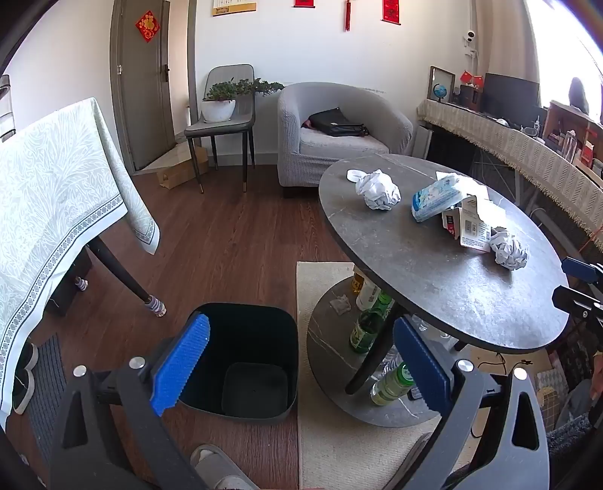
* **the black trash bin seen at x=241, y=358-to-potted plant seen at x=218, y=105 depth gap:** 52.2cm
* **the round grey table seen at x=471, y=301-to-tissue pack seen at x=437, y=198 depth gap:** 6.1cm
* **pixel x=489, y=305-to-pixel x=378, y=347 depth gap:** 13.7cm
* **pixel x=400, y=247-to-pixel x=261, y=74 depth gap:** 104.3cm
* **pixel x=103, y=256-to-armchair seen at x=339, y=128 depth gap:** 70.4cm
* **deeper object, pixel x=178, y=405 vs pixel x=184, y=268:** Pixel x=184, y=268
